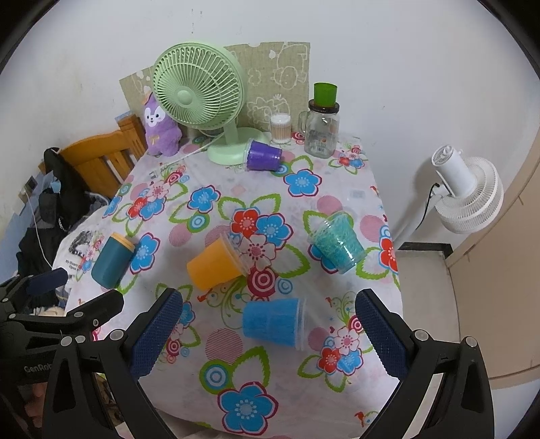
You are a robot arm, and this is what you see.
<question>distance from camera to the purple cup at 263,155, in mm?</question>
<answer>443 millimetres.</answer>
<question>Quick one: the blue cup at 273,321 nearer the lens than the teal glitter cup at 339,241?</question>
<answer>Yes.</answer>
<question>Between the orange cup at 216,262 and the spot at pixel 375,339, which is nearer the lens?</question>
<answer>The spot at pixel 375,339.</answer>
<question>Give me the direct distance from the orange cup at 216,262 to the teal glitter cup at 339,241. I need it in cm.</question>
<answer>18.3 centimetres.</answer>
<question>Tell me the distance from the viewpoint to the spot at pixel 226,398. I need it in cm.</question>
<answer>22.9 centimetres.</answer>
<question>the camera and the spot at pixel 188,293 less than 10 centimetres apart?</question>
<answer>No.</answer>
